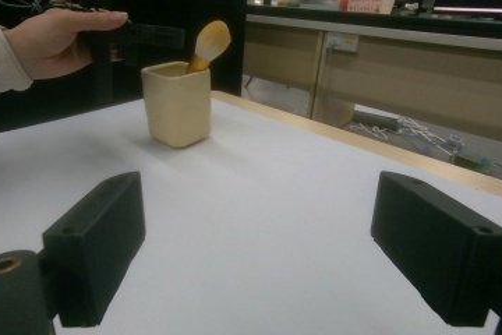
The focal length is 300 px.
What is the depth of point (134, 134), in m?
0.49
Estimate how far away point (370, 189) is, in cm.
37.5
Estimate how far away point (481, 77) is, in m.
1.24
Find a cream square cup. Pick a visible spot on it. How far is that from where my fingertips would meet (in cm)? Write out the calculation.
Where the fingertips would meet: at (255, 191), depth ~ 11.2 cm
Cream square cup: at (176, 91), depth ~ 40.6 cm
Forward = object depth - fingertip depth = 40.6 - 11.2 = 29.4 cm
Right of the fingertips ~ -8.1 cm
Down from the fingertips ~ -11.2 cm
Distance = sqrt(forward**2 + right**2 + down**2) = sqrt(29.4**2 + (-8.1)**2 + (-11.2)**2) = 32.5 cm
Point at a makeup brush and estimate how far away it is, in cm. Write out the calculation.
Pixel: (214, 38)
Edge pixels: (188, 65), (227, 26)
Span in the image = sqrt((227 - 188)**2 + (65 - 26)**2) = 55 px
Actual span ~ 7.4 cm
Depth = focal length * actual span / span in the image = 300 * 7.4 / 55 = 40.4 cm
